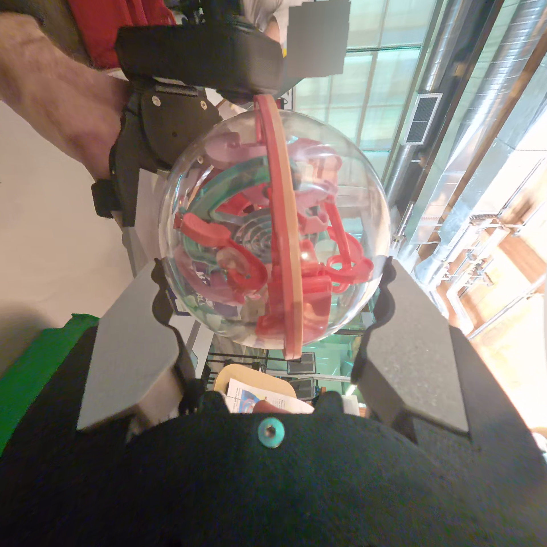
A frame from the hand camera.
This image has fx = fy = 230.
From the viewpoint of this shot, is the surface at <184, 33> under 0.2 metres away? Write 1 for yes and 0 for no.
1
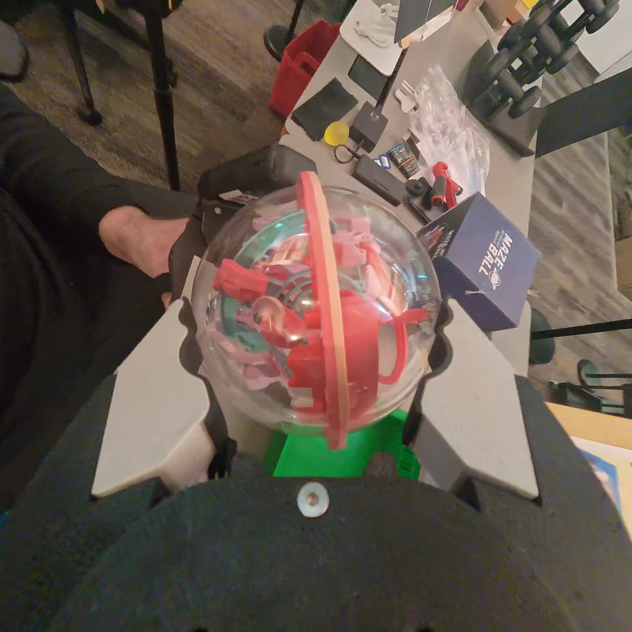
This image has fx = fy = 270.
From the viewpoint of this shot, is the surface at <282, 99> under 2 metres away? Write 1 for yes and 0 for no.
1
